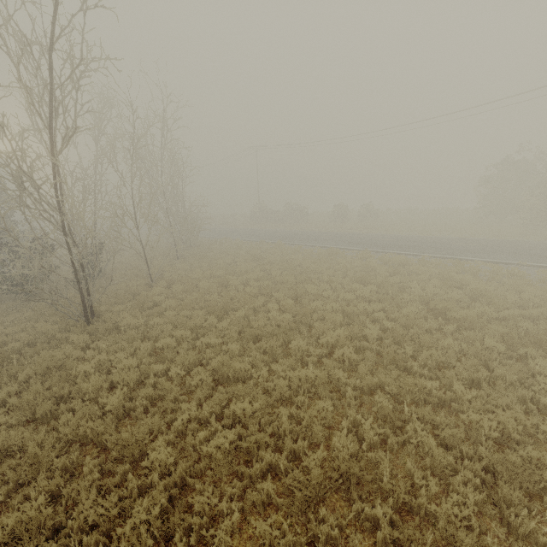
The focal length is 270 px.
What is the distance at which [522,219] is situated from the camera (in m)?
23.0

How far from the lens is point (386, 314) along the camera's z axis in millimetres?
10297

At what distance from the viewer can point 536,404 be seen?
588cm

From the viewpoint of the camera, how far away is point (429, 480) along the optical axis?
455 centimetres

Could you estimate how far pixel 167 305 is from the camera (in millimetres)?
12305

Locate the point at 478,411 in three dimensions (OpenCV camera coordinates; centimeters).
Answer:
(421, 284, 563)

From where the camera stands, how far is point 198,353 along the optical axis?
357 inches

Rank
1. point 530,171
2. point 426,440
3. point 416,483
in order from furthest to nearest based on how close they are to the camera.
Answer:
1. point 530,171
2. point 426,440
3. point 416,483

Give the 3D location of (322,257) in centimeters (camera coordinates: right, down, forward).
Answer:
(316, -102, 1761)

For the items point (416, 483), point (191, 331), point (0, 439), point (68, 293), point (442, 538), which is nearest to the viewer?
point (442, 538)

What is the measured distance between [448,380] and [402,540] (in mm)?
3995

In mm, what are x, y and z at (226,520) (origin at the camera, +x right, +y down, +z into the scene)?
(-680, 3613, 3994)

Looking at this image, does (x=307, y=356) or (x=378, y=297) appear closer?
(x=307, y=356)

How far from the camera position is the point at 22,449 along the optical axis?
5.64m

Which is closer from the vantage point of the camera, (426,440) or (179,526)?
(179,526)

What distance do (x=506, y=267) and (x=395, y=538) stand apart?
16.0 meters

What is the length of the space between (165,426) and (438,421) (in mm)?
5720

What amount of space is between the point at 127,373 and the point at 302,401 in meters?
4.56

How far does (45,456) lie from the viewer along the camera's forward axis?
525 centimetres

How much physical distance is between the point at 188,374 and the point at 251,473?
3.91m

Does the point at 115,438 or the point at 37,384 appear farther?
the point at 37,384

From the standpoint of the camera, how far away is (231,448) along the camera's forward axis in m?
5.03
